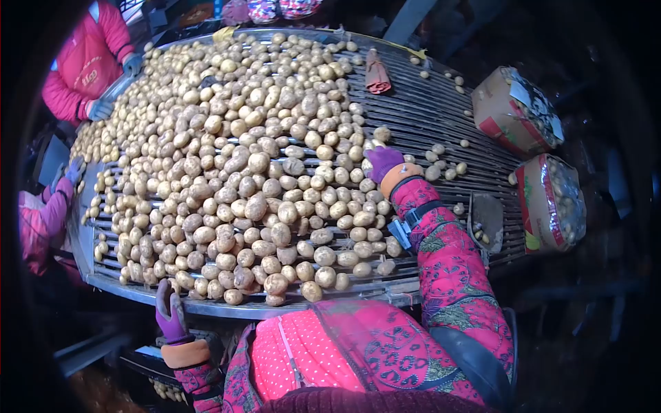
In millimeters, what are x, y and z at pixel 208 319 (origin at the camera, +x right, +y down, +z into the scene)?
(-765, 636, 923)

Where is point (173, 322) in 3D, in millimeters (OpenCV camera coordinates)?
(-305, 206, 252)

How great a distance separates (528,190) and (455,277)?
800mm

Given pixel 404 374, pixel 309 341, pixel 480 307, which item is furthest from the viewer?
pixel 309 341

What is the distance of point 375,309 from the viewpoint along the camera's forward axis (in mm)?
248

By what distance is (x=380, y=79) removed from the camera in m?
0.62

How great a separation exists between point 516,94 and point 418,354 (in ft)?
3.18

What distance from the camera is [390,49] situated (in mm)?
726

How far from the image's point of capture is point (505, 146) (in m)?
0.79

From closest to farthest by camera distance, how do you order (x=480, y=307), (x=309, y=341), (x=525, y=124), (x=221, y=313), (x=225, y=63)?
(x=480, y=307)
(x=309, y=341)
(x=221, y=313)
(x=225, y=63)
(x=525, y=124)

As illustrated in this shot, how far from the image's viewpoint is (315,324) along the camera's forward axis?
0.895 ft

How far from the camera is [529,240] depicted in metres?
0.67

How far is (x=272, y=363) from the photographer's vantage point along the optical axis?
20.9 cm

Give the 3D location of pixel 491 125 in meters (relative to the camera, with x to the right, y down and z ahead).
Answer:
(0.662, -0.372, 0.706)

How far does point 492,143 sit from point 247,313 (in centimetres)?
115.0

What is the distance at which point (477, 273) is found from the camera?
248 mm

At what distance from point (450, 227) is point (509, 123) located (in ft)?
2.34

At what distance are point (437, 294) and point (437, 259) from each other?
71 mm

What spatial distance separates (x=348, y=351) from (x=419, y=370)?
78mm

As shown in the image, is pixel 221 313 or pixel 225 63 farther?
pixel 225 63

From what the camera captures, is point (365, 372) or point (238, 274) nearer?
point (365, 372)

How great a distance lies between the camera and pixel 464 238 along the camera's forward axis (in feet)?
1.03
